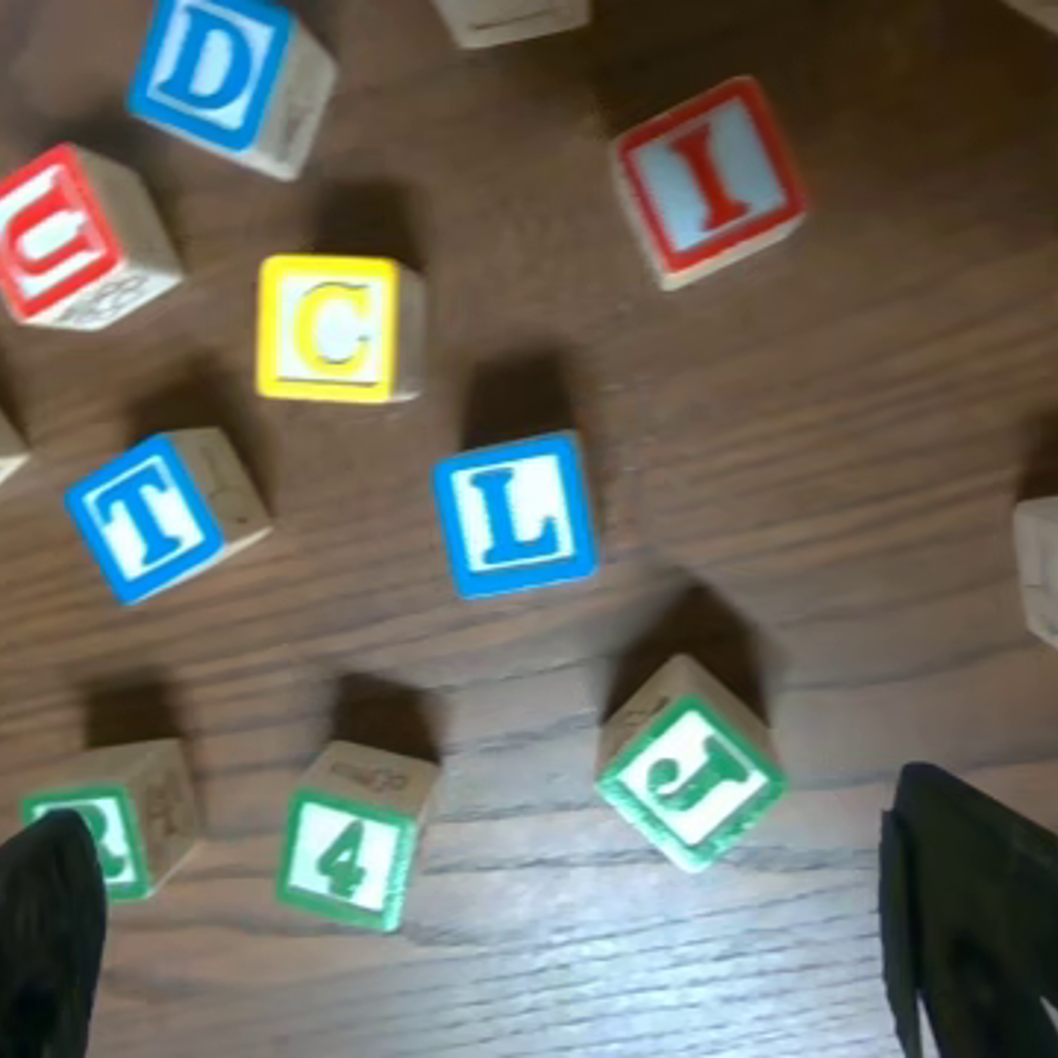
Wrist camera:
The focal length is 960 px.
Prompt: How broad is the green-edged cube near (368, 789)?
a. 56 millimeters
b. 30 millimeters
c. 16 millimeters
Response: b.

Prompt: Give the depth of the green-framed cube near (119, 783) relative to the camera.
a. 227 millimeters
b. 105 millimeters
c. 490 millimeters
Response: a.

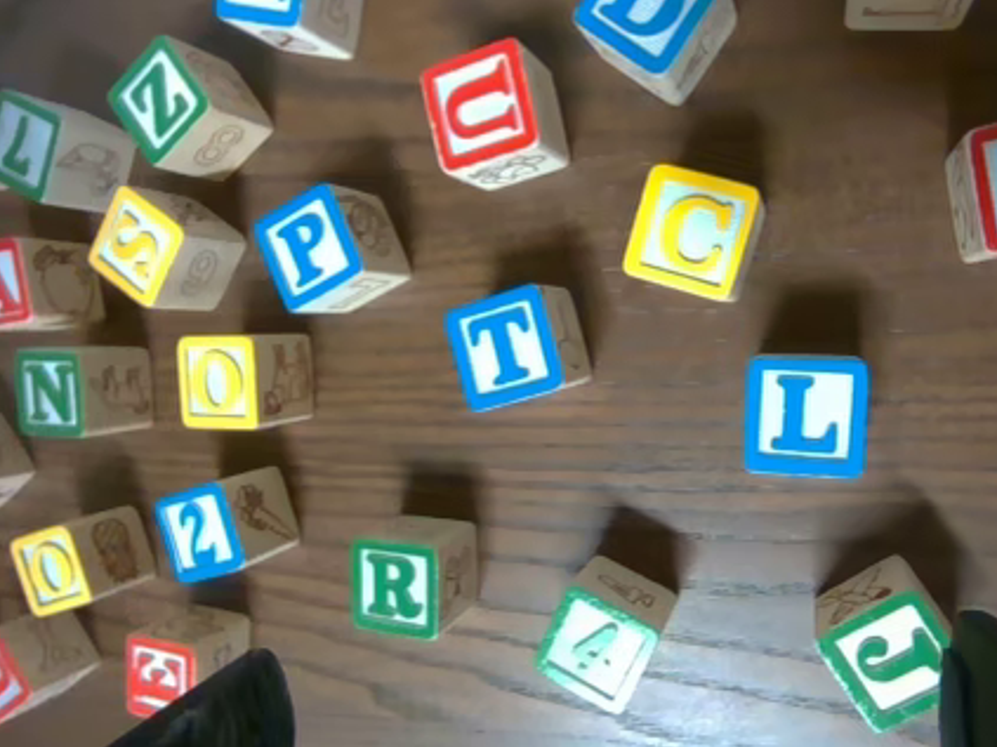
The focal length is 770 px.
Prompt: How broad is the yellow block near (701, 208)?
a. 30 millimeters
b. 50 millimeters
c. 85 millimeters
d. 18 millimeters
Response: a.

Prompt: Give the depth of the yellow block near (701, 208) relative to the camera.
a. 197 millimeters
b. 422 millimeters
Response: a.

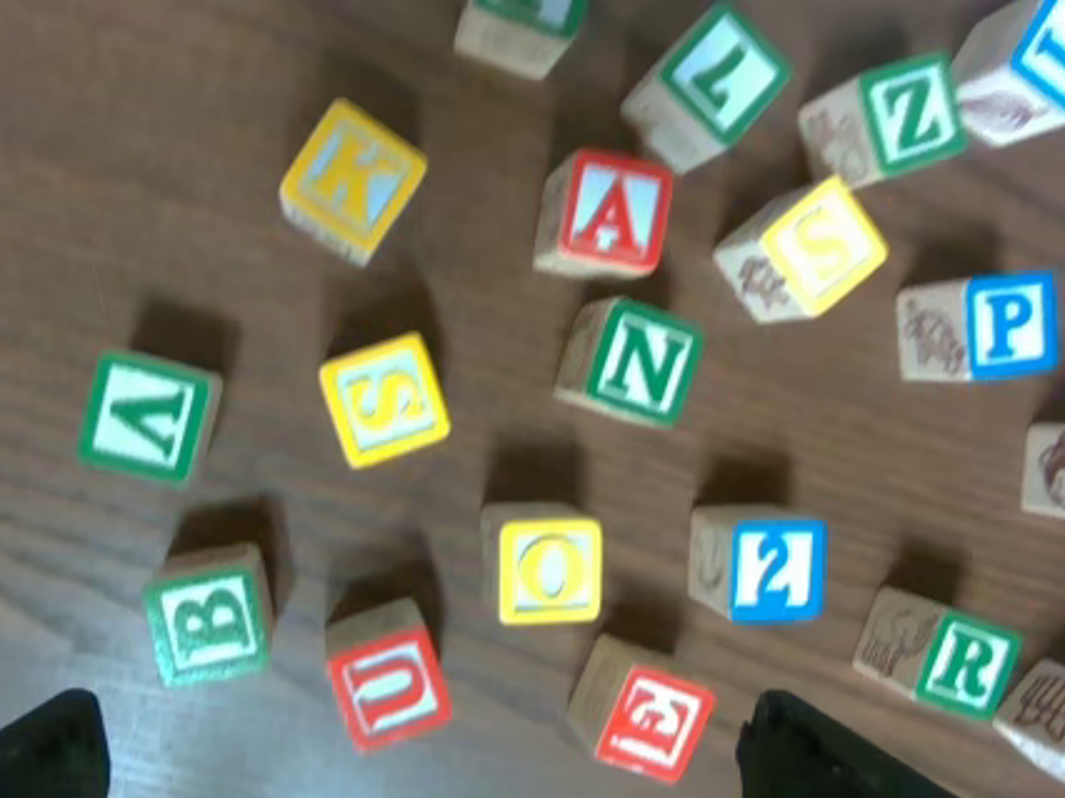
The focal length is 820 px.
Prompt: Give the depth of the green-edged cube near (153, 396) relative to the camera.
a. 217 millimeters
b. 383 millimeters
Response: a.

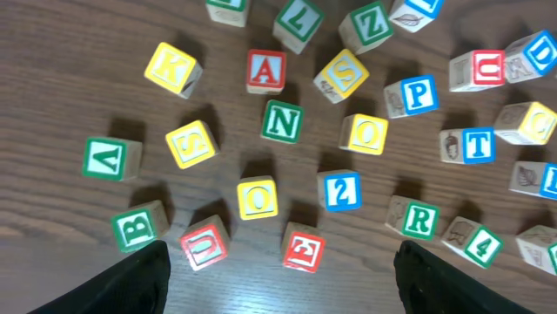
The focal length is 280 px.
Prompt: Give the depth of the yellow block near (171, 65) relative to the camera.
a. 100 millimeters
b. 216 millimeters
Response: b.

